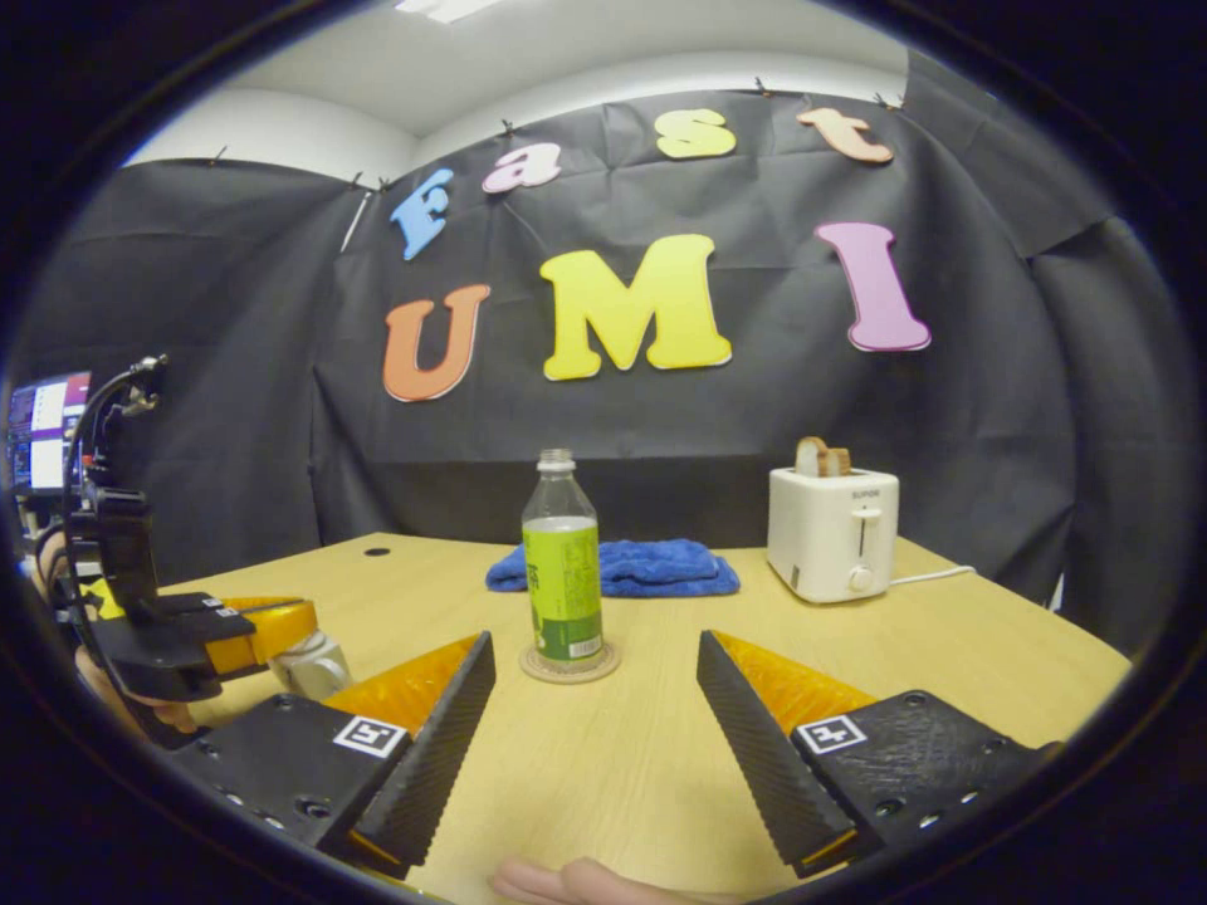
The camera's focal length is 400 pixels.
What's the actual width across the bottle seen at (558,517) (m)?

It's about 0.058 m across.

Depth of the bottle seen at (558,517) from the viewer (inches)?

Around 12.4 in.

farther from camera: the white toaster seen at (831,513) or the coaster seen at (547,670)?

The white toaster is the farther one.

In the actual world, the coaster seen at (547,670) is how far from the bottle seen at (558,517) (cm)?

It's about 16.7 cm.

